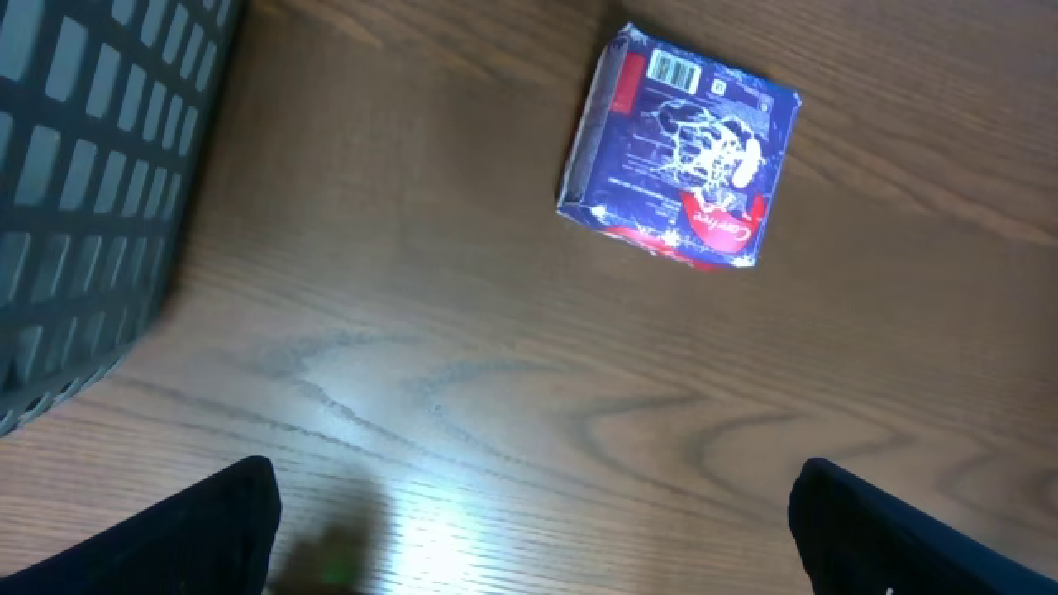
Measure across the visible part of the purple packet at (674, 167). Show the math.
Actual size ≈ 12.3 cm
Edges: (647, 249), (712, 60)
Apparent size = √((712 - 647)² + (249 - 60)²) = 200 px
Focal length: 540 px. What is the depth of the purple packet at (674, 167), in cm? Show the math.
Distance = focal length · actual size / apparent size = 540 · 12.3 / 200 = 33.2 cm
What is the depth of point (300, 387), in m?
0.35
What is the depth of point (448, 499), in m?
0.38
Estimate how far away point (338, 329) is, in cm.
35.5
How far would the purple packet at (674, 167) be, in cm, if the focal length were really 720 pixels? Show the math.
Distance = focal length · actual size / apparent size = 720 · 12.3 / 200 = 44.3 cm
